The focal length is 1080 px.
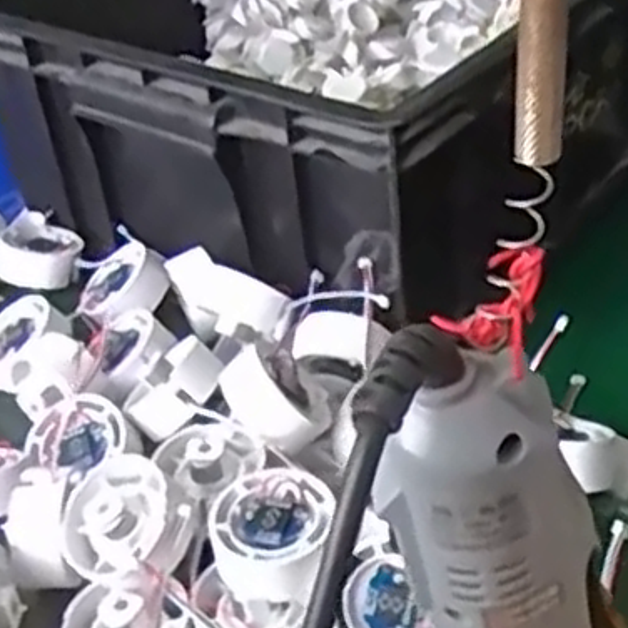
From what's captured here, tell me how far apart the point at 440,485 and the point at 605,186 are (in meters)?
0.534

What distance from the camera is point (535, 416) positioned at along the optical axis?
222 mm

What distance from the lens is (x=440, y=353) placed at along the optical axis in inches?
8.06

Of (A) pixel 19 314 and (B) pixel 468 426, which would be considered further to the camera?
(A) pixel 19 314

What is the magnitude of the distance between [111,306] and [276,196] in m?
0.119

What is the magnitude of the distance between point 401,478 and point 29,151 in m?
0.555

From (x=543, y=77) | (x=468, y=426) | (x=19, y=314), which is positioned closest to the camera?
(x=543, y=77)

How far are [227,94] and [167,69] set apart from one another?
0.042 metres

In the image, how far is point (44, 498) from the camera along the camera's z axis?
496 mm

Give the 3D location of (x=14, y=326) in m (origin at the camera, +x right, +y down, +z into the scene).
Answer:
(-0.175, 0.007, 0.630)

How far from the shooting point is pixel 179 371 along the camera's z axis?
55.4cm

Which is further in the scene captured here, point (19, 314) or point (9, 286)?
point (9, 286)

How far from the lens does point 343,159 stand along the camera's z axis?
533 mm

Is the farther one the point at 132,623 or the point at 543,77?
the point at 132,623

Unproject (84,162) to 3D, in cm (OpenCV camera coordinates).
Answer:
(-14.4, -9.5, 66.8)

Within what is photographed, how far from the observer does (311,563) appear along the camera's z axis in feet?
1.483

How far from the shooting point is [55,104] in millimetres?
662

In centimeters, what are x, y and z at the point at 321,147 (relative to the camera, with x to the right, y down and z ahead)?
(0.4, -8.3, 53.4)

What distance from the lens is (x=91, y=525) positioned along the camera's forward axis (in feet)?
1.555

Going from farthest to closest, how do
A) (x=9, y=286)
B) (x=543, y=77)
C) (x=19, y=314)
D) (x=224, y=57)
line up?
(x=224, y=57)
(x=9, y=286)
(x=19, y=314)
(x=543, y=77)

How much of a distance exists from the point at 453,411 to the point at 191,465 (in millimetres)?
309

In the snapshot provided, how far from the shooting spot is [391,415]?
196mm

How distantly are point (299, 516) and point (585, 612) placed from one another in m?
0.217
